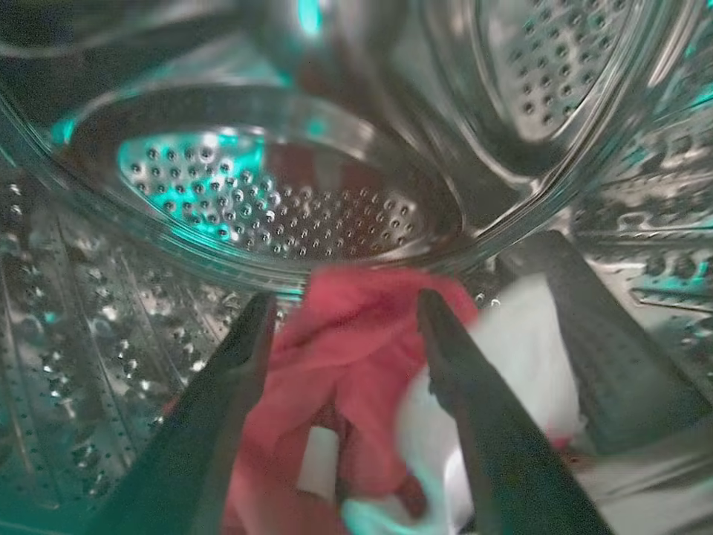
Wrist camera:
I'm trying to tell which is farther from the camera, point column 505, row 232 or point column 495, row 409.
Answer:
point column 505, row 232
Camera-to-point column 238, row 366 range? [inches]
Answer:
3.2
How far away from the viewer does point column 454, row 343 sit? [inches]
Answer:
3.4
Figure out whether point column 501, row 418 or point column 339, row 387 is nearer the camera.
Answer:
point column 501, row 418
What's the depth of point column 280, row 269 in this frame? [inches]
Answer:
14.2
